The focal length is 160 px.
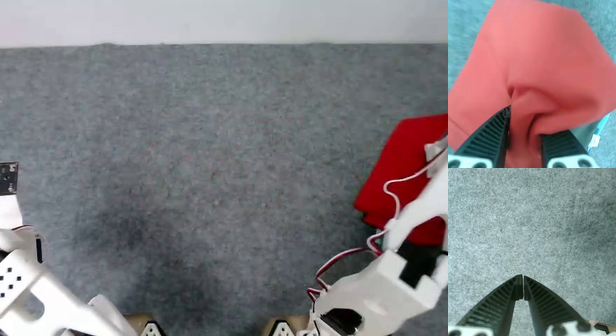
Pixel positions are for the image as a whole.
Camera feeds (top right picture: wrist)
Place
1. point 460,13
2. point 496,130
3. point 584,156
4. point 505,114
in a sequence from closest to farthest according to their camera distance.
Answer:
point 584,156 < point 496,130 < point 505,114 < point 460,13

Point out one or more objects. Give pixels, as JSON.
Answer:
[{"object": "shirt", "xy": [543, 63]}]

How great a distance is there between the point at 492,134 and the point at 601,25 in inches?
9.45

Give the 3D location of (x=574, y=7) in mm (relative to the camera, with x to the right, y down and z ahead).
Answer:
(64, -116, 239)

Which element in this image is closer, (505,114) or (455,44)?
(505,114)

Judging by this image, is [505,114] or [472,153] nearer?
[472,153]

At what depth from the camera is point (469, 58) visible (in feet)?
0.690

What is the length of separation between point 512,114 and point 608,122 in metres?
0.221

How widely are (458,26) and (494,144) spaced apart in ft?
0.595

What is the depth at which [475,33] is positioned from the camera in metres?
0.216

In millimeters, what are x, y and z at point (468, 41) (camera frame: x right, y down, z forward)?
(-85, -57, 216)

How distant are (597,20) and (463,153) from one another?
10.08 inches

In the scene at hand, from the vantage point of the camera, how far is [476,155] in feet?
0.262

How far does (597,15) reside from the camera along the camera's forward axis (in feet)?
0.812

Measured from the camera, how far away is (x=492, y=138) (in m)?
0.092

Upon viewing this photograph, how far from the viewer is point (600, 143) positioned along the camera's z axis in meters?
0.278

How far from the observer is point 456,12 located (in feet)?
0.685

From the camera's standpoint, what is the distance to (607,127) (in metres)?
0.276
